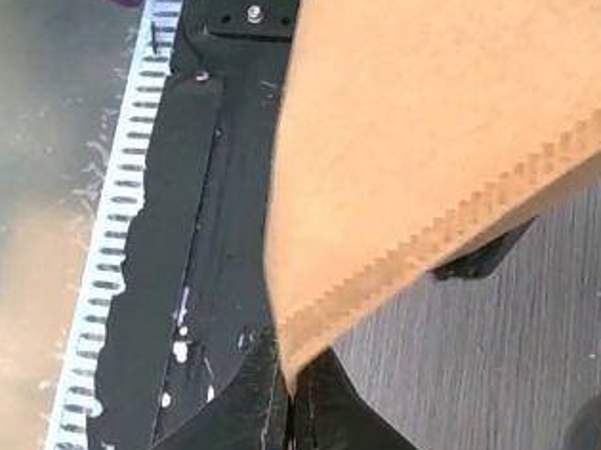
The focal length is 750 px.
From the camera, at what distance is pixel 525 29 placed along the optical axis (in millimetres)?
96

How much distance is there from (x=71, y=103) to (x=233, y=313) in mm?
185

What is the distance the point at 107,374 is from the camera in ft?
1.455

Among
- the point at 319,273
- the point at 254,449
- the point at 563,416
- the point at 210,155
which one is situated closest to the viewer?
the point at 254,449

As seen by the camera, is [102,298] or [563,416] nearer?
[563,416]

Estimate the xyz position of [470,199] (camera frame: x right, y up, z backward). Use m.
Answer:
(0.022, 0.003, -0.097)

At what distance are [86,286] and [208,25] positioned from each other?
0.186 m

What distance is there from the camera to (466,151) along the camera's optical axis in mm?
99

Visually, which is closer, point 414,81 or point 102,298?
point 414,81

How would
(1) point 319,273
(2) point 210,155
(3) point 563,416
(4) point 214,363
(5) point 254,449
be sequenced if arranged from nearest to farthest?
1. (5) point 254,449
2. (1) point 319,273
3. (3) point 563,416
4. (4) point 214,363
5. (2) point 210,155

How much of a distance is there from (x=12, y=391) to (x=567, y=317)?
0.330 meters

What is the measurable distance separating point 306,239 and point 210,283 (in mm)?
344

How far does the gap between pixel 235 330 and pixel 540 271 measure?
17.7 cm

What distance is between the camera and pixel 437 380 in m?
0.408

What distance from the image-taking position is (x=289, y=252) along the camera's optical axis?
0.371 ft

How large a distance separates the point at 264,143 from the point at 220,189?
39 millimetres

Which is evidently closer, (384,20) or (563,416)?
(384,20)

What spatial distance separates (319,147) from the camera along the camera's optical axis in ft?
0.380

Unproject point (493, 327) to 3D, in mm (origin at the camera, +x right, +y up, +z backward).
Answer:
(107, -57, -410)

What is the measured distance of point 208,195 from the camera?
0.465 meters

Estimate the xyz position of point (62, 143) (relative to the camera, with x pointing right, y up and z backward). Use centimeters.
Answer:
(-15.7, 5.3, -49.5)

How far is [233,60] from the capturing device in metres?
0.487

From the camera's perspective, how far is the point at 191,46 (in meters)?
0.495
